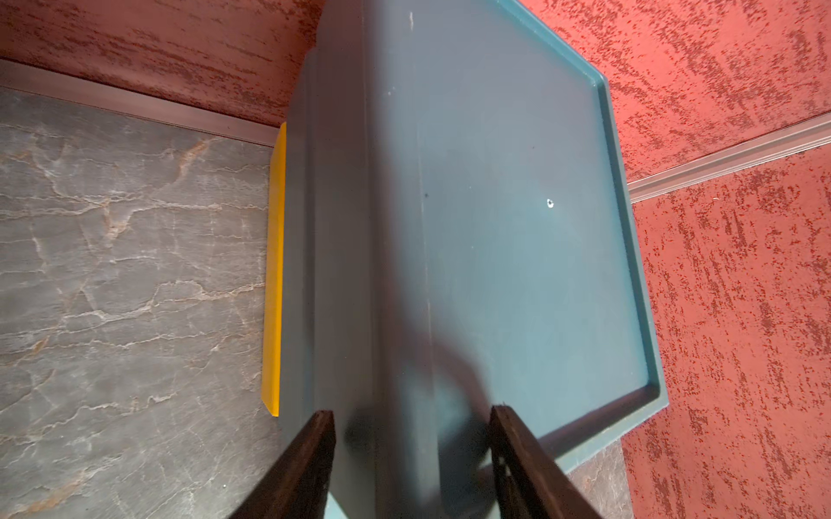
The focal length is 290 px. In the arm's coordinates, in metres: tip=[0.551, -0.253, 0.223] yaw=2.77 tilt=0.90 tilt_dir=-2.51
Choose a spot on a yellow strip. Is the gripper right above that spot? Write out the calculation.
Yellow strip: at (275, 200)
Spot straight below the gripper: (412, 422)
Offset right in the picture ≈ -0.027 m
Offset up in the picture ≈ 0.126 m
Picture right, in the arm's axes = (cos(yaw), sin(yaw)) = (cos(2.77), sin(2.77)) = (-0.932, 0.363)
Picture up, in the arm's axes = (-sin(yaw), cos(yaw)) = (-0.363, -0.932)
Move = offset right × picture right + offset up × picture up = -0.027 × (-0.932, 0.363) + 0.126 × (-0.363, -0.932) = (-0.021, -0.127) m
Goal = tip + move = (0.551, -0.253) + (-0.021, -0.127) = (0.530, -0.380) m
Distance to move = √((-0.021)² + (-0.127)²) = 0.129 m
Lined up (within 0.02 m)? 0.129 ≥ 0.02, so no
